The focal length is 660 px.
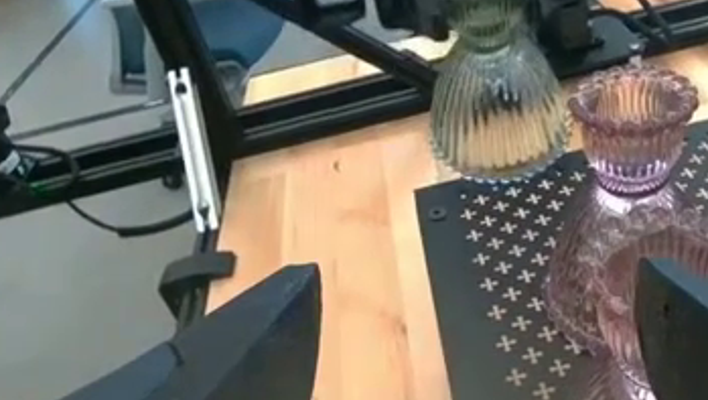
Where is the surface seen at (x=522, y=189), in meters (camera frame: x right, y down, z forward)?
(0.082, -0.005, 0.313)

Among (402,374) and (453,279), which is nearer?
(453,279)

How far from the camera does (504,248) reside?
287 mm

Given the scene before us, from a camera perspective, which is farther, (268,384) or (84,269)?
(84,269)

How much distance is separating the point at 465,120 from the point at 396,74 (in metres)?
0.38

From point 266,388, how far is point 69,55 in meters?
3.96

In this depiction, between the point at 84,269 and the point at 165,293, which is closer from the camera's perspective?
the point at 165,293

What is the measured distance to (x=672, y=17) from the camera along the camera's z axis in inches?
25.84

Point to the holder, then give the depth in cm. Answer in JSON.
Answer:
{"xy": [493, 68], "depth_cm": 25.6}

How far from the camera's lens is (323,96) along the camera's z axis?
2.294 ft

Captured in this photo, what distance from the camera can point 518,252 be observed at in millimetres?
285

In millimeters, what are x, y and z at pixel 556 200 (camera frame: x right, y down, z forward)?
(96, 0, 301)

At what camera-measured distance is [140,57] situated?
2148 mm

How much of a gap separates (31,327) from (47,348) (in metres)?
0.13

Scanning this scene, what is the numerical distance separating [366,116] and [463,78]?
15.79 inches

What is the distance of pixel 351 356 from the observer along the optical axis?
44.1 centimetres

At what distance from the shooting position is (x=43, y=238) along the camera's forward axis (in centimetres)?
226.0

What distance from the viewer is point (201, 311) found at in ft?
1.69
